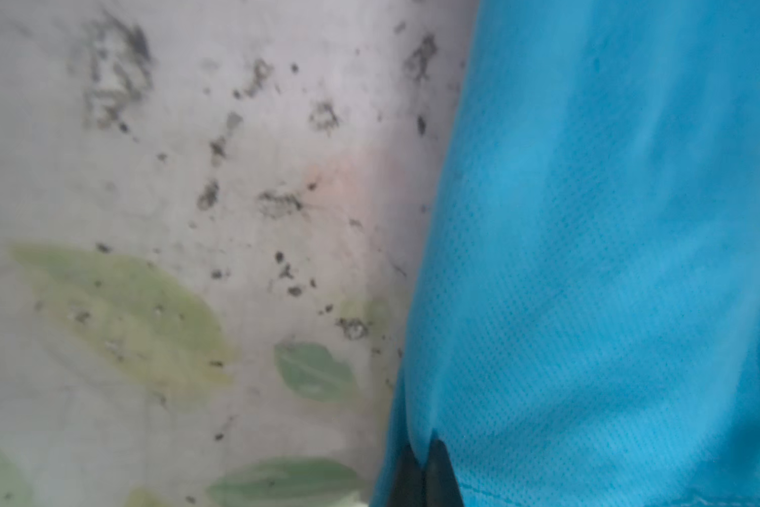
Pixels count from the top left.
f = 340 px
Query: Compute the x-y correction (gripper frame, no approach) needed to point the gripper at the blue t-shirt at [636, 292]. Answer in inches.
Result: Move 2.2 in to the right and 1.7 in up.
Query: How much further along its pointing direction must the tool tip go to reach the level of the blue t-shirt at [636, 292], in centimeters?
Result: 1.5 cm along the approach axis.
